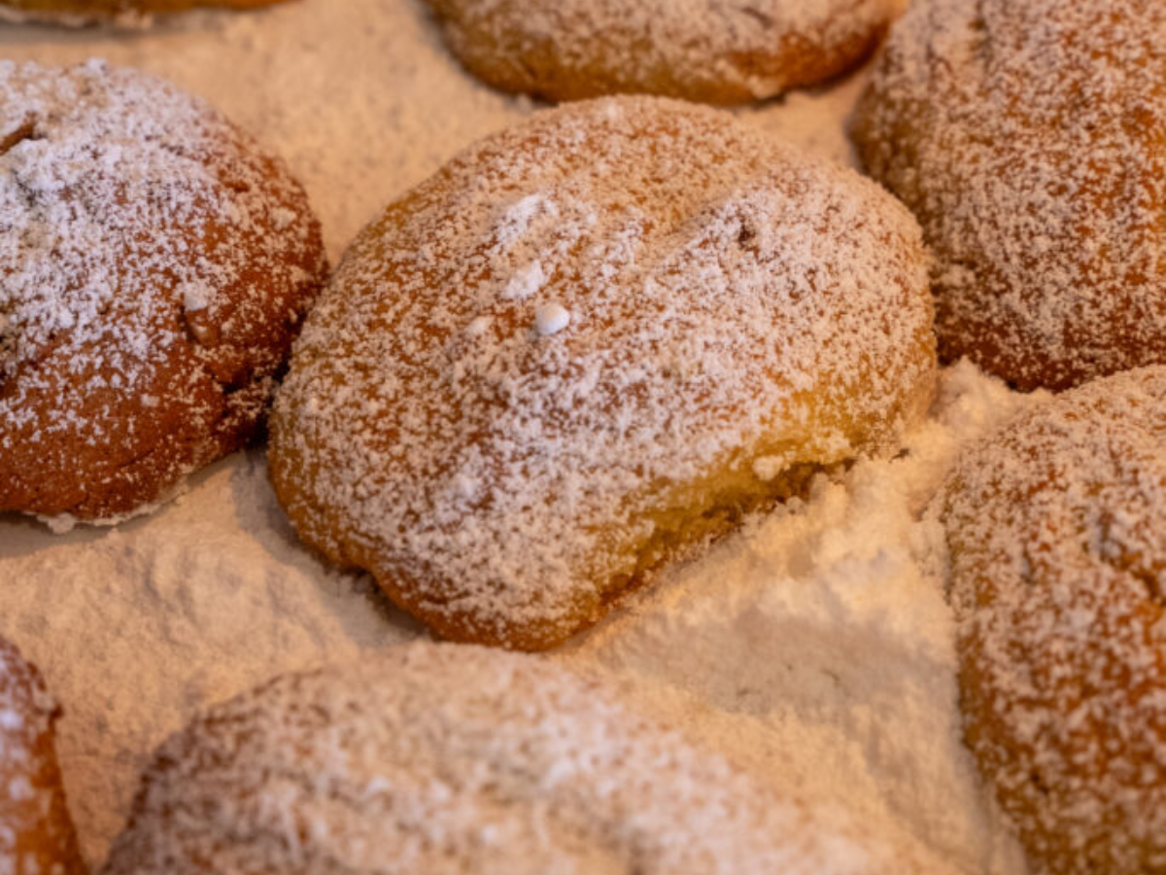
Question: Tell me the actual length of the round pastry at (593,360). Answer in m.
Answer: It comes to about 0.062 meters.

